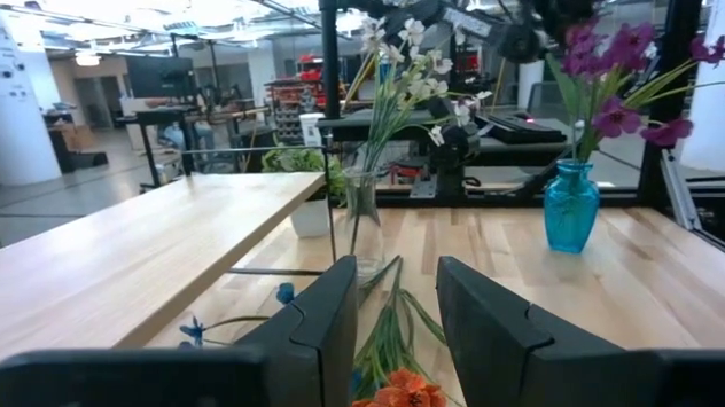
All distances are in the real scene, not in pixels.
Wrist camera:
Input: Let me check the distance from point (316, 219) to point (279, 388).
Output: about 20.4 inches
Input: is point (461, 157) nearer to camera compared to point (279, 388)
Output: no
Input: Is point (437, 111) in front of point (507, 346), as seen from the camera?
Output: no
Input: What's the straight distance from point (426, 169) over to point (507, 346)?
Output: about 28.6 inches
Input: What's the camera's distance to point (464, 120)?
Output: about 27.7 inches
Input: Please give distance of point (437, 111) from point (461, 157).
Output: about 4.0 inches
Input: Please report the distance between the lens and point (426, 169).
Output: about 30.5 inches
